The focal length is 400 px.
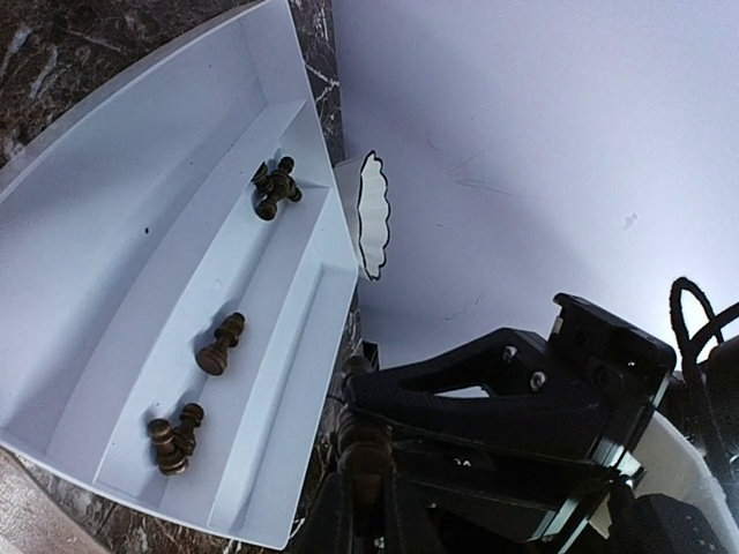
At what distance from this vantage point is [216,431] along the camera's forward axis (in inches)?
7.52

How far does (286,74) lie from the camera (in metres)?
0.247

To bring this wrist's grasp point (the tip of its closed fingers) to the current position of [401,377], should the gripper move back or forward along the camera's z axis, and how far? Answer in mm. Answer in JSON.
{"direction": "forward", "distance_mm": 37}

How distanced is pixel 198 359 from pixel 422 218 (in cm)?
41.4

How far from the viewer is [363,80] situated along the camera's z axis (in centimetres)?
48.7

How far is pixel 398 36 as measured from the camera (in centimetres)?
45.3

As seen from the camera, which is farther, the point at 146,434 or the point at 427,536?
the point at 146,434

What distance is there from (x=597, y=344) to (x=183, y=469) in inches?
7.54

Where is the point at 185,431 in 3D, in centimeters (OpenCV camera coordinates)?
(-8.9, 7.8, 17.9)

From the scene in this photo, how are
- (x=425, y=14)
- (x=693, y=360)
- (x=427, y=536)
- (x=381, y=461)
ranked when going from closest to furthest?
(x=427, y=536) → (x=381, y=461) → (x=693, y=360) → (x=425, y=14)

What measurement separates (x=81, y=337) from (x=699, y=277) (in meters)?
0.745

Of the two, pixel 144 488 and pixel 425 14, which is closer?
pixel 144 488

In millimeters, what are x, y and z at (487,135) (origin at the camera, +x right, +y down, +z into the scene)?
(169, -188, 482)

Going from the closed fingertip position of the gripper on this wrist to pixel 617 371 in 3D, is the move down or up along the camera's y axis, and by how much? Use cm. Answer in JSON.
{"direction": "up", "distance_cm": 2.3}

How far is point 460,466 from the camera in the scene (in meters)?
0.125

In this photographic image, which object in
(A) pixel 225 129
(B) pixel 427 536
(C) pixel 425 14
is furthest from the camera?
(C) pixel 425 14

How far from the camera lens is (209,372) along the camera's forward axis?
20.6 centimetres

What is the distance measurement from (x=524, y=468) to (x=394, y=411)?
5.9 cm

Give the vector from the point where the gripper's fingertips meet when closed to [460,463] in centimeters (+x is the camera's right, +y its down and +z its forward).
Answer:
(3.3, 1.2, 3.6)

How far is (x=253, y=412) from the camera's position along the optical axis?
10.39 inches

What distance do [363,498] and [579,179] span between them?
20.61 inches

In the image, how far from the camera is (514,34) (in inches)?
16.41

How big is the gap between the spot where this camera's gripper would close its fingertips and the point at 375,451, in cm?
1.0

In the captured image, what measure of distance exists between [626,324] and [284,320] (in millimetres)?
247

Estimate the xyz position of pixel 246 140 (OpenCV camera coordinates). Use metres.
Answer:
(-0.071, -0.086, 0.231)

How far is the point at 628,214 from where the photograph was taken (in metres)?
0.471

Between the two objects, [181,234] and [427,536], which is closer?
[427,536]
